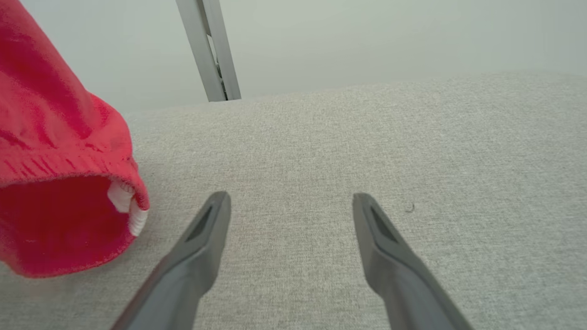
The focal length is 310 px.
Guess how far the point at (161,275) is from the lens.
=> 7 centimeters
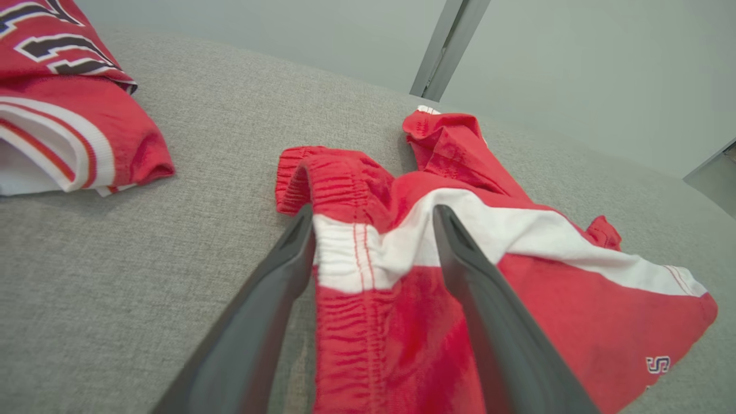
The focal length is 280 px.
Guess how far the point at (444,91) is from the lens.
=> 64 centimeters
